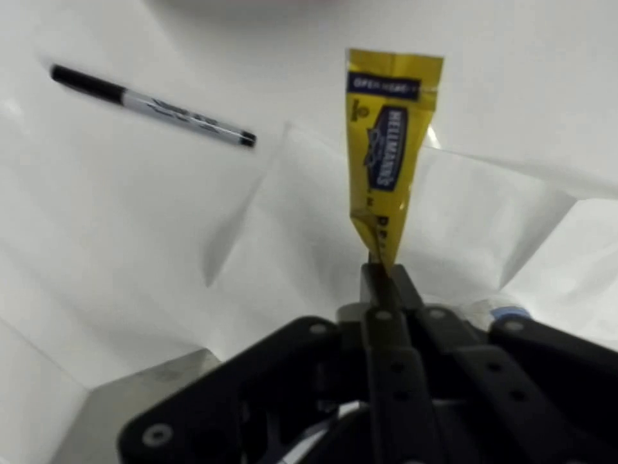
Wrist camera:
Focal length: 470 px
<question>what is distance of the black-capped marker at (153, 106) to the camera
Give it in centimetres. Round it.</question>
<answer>approx. 32 centimetres</answer>
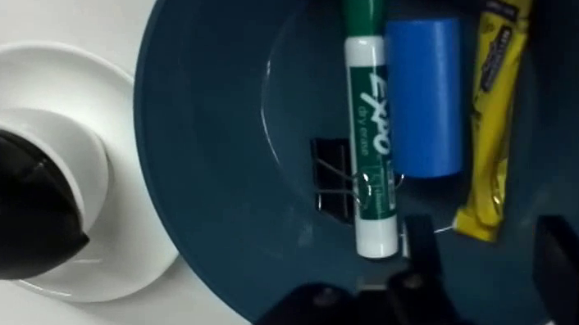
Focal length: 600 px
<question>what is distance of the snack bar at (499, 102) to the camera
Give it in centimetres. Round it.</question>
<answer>approx. 23 centimetres</answer>
